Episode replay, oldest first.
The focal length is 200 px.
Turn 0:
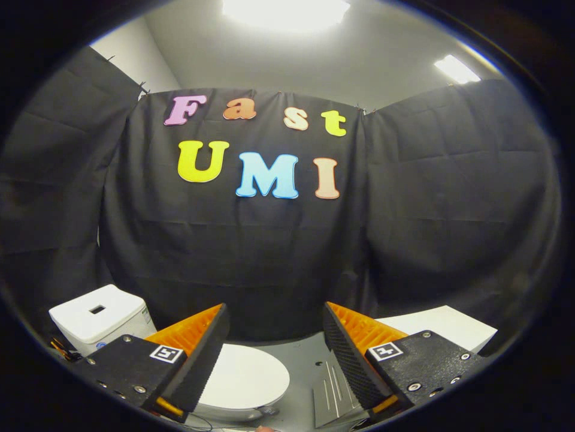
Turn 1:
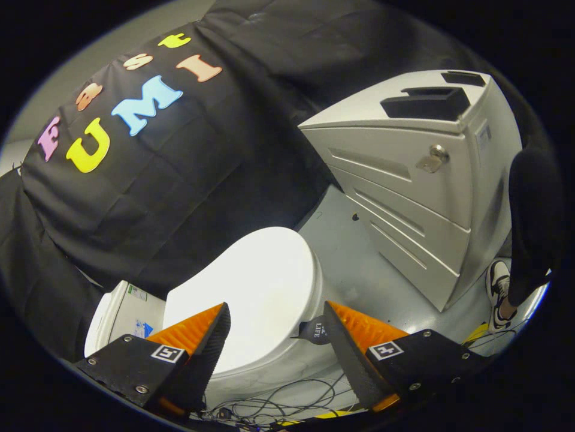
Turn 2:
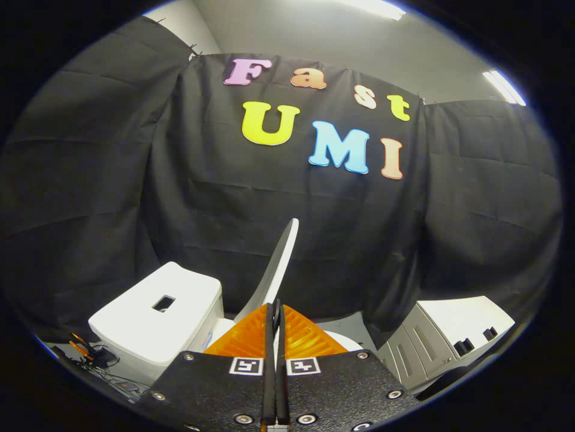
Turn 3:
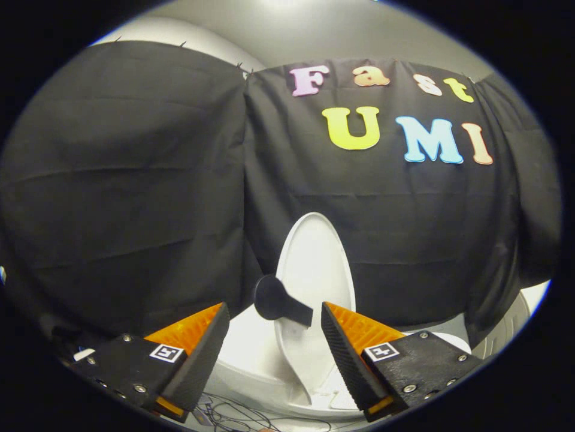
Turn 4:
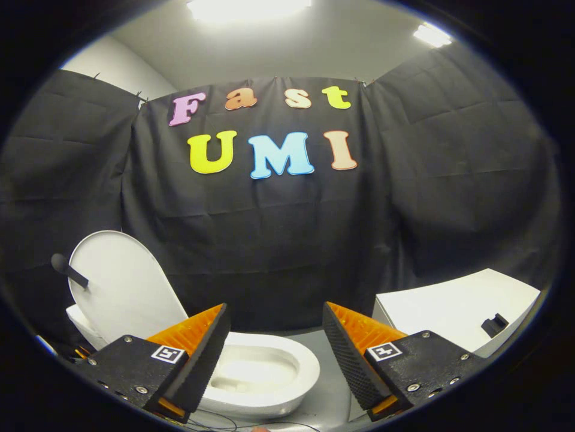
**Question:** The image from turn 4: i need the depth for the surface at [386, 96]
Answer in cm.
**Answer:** 97.6 centimeters

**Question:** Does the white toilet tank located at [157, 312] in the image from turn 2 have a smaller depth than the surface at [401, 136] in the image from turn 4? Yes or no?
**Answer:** Yes

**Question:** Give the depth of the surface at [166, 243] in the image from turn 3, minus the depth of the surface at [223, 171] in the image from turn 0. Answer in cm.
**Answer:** -38.9 centimeters

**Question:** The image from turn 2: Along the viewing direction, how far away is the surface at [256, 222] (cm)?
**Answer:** 103.4 centimeters

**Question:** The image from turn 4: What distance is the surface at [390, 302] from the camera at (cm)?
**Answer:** 35.7 centimeters

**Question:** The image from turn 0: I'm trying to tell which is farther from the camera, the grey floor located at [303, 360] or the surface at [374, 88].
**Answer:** The surface at [374, 88]

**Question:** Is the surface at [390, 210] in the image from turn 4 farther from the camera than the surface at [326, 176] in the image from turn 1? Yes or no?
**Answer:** No

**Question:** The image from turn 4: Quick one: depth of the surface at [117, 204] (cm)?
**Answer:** 93.8 centimeters

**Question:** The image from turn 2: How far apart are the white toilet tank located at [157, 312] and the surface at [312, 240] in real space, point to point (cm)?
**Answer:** 88.4 centimeters

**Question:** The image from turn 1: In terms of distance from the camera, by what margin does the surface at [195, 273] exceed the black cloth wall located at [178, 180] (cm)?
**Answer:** 15.1 centimeters

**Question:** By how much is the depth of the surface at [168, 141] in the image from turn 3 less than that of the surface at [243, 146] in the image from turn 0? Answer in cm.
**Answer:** 42.6 centimeters

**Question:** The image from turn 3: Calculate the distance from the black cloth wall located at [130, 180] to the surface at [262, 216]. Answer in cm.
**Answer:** 74.5 centimeters

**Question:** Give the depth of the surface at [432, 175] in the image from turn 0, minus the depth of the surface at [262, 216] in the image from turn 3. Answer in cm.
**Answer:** -35.7 centimeters

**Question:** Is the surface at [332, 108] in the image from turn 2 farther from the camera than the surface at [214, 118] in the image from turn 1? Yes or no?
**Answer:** Yes

